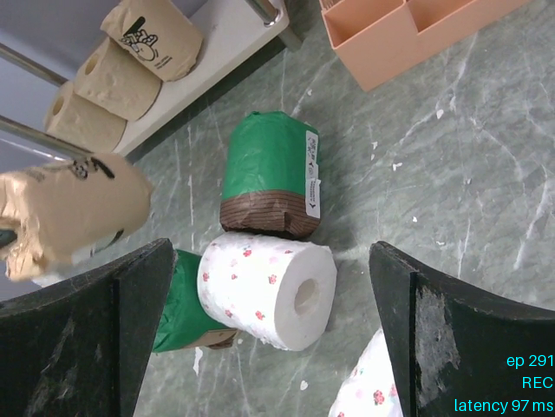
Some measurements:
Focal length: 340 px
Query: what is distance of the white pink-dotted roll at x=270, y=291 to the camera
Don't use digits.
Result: Three hundred ten millimetres.
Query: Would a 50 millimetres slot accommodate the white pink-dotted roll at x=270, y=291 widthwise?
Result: No.
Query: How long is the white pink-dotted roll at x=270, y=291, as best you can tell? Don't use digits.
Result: One hundred fifty millimetres.
